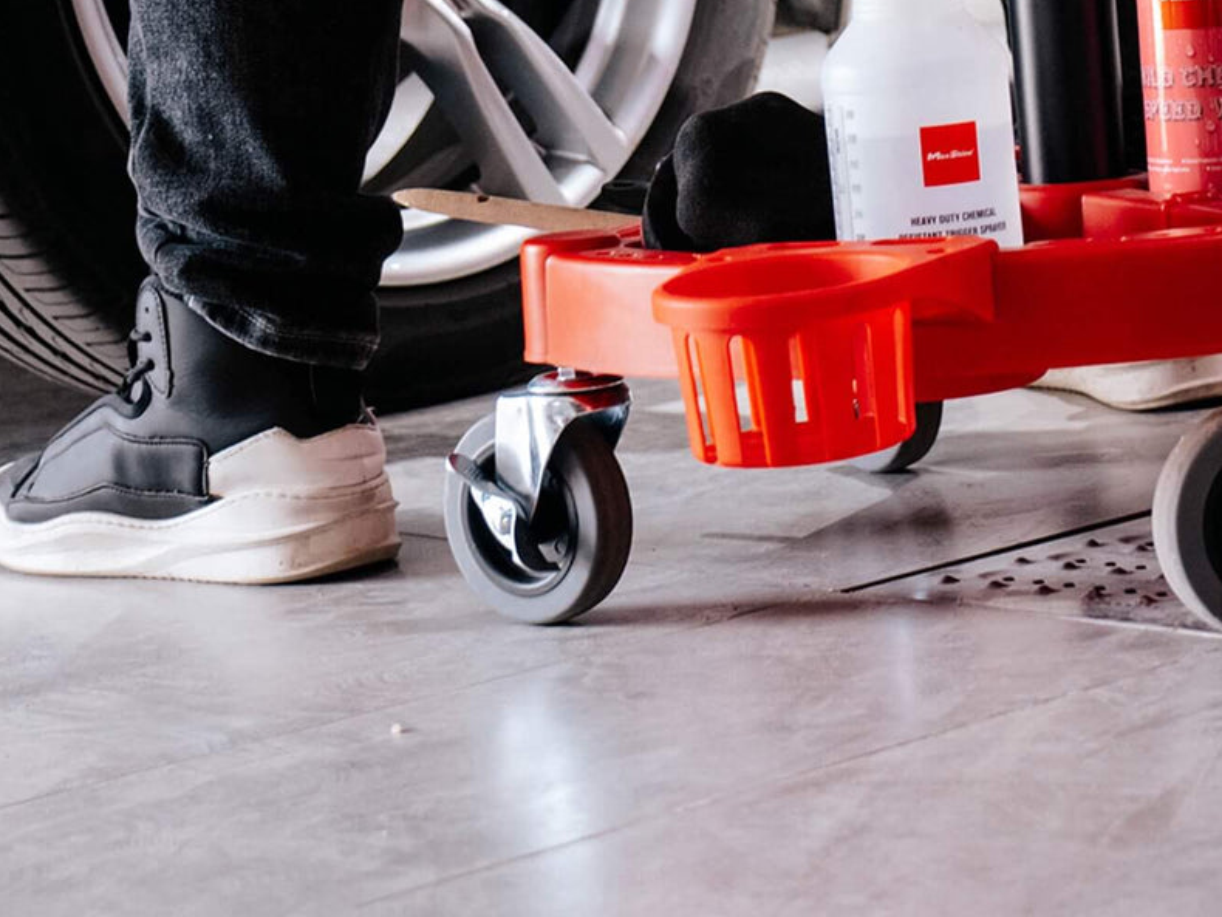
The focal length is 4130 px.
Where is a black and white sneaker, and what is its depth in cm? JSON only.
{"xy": [201, 470], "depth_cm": 224.0}
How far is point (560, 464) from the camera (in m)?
2.097
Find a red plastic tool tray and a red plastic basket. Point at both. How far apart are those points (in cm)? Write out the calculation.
Red plastic tool tray: at (1027, 302), depth ≈ 198.2 cm
Red plastic basket: at (792, 353), depth ≈ 192.1 cm
Difference in the image plane ≈ 11.3 cm
Depth difference = 198.2 - 192.1 = 6.1 cm
Distance = sqrt(difference in the image plane^2 + depth difference^2) = sqrt(11.3^2 + 6.1^2) = 12.8 cm
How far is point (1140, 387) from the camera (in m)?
2.534
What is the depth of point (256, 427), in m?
2.232
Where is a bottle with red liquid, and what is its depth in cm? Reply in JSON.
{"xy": [1198, 20], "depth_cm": 210.4}
